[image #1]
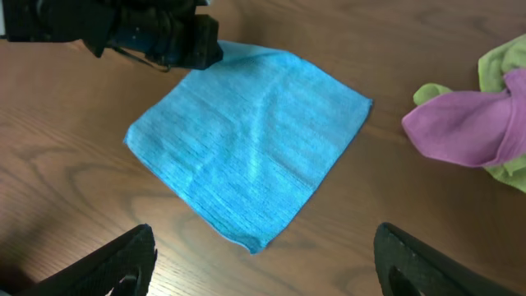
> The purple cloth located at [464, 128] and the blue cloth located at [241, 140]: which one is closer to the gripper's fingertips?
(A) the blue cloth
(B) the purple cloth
A
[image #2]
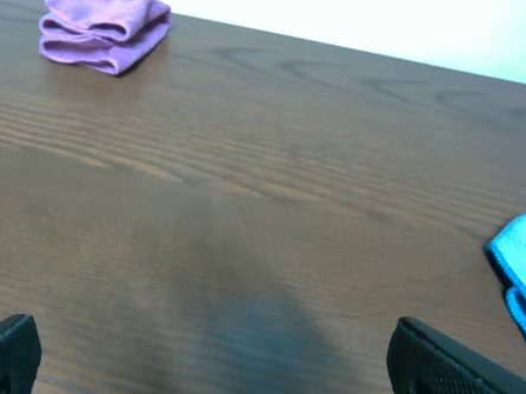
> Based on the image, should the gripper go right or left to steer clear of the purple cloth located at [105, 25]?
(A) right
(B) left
A
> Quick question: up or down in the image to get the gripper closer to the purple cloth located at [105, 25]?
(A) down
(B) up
B
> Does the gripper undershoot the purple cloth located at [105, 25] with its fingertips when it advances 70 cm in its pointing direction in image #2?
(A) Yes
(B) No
B
